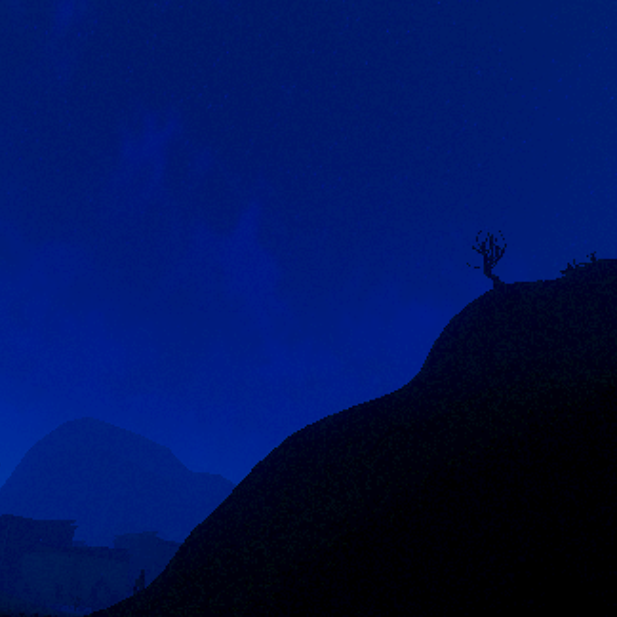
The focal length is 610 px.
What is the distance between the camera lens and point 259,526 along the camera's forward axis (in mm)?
24206

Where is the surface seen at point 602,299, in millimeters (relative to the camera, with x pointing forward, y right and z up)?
(35059, 14715, 271)

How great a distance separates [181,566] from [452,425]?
12.9 metres

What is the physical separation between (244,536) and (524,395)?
11.7 metres

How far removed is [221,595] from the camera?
19.5 meters

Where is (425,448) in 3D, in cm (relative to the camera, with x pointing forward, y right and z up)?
(2069, 374, -460)

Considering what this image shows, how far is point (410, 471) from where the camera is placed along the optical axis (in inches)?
761

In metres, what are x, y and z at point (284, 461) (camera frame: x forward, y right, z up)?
(28.95, -1.15, -7.30)

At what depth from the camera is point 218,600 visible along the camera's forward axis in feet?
61.9

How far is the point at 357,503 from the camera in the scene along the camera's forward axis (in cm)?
1963

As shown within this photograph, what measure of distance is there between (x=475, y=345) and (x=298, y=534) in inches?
723

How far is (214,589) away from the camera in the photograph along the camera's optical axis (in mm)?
20695

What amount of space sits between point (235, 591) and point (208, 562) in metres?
4.83

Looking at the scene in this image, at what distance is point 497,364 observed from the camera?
3247cm

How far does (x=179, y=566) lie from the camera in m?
25.1

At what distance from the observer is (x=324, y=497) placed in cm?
2262
